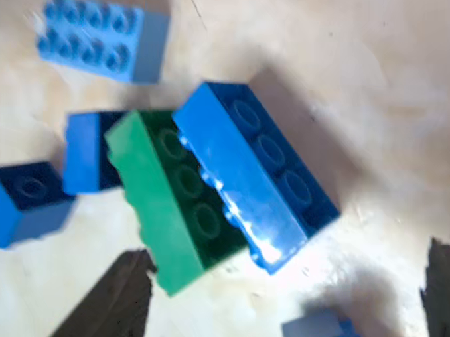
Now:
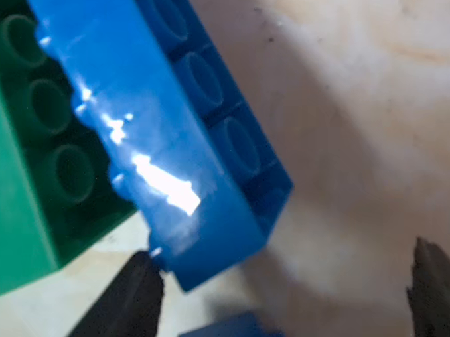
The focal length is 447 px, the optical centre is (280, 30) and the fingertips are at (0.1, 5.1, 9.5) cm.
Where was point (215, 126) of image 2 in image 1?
[280, 178]
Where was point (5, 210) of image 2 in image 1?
[174, 242]
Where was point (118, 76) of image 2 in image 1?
[221, 156]
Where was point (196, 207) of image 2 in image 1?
[277, 234]
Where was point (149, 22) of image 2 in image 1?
[235, 121]
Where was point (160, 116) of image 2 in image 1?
[248, 176]
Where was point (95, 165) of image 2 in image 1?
[219, 214]
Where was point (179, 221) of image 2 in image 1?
[269, 243]
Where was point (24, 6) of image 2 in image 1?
[171, 123]
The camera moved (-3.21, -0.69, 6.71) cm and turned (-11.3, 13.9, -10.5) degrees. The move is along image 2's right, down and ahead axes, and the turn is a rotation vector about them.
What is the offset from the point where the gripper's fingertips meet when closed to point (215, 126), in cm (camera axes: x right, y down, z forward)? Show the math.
In image 1: (280, 178)
Lens distortion: small
Without the rotation = (280, 178) rotated by (11.3, -13.9, 10.5) degrees = (153, 76)
Parallax in x = 153 − 215 = -62 px
Pixels from centre = 153 − 280 = -127 px
Depth = (focal length × move right − pixels from centre × move ahead) ÷ parallax = (447 × (-3.21) − (-127) × 6.71) ÷ (-62) = (-1434.87 − (-852.17)) ÷ (-62) = -582.7 ÷ (-62) = 9.4 cm
Right of the camera = (x − centre x) × depth ÷ focal length = (215 − 280) × 9.4 ÷ 447 = -1.4 cm
Down from the camera = (y − centre y) × depth ÷ focal length = (126 − 30) × 9.4 ÷ 447 = 2.0 cm
Offset = (right, down, depth) − fingertips = (-1.4, 2.0, 9.4) − (0.1, 5.1, 9.5) = (-1.5, -3.1, -0.1) cm
Would the fingertips close on that exact spot? no
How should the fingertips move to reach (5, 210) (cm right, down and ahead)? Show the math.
In image 1: (174, 242)
Lens distortion: small, but non-square pixels can throw off triangulation
Depth by eye ≈ 9.3 cm
Right of the camera ≈ -5.8 cm
Down from the camera ≈ 3.5 cm
Offset = (right, down, depth) − fingertips = (-5.8, 3.5, 9.3) − (0.1, 5.1, 9.5) = (-5.9, -1.6, -0.2) cm
Would the fingertips close on that exact spot? no
